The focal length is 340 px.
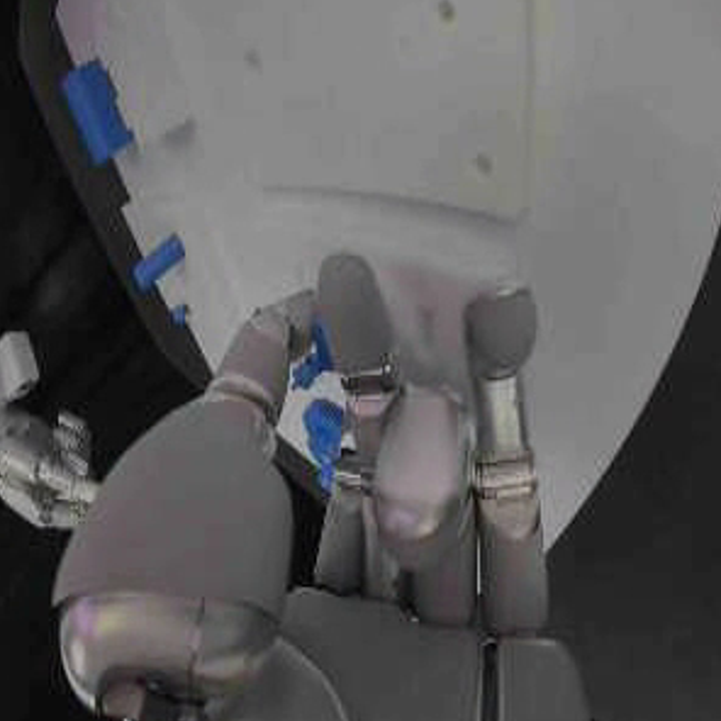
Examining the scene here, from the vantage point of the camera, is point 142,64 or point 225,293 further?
point 225,293

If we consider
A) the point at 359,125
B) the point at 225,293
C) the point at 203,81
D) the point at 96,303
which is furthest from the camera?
the point at 96,303

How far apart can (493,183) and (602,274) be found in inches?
1.50

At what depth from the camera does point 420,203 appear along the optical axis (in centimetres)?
10.8

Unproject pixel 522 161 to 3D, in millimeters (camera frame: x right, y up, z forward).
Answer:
(42, 41, 78)

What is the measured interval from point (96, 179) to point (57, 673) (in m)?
0.929

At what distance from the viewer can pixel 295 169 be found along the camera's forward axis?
12.2 cm

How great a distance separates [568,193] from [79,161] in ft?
1.782

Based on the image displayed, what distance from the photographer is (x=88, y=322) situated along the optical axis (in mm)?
984

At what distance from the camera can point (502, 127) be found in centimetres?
7.6

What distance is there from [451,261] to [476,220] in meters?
0.014

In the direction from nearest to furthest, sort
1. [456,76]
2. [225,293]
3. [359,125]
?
[456,76] → [359,125] → [225,293]

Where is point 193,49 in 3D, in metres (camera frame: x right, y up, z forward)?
(-0.069, 0.115, 0.116)

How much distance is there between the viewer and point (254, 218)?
6.41 inches

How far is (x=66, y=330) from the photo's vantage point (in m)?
0.920

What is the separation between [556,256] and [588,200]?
0.017 meters

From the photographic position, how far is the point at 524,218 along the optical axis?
0.092 metres

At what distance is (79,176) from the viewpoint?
36.7 cm

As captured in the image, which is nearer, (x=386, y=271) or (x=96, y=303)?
(x=386, y=271)

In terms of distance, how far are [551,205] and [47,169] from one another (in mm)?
1130

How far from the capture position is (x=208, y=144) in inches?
5.95

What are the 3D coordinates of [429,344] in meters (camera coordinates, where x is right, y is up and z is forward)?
(0.027, 0.005, 0.130)

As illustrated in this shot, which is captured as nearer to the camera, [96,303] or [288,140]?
[288,140]
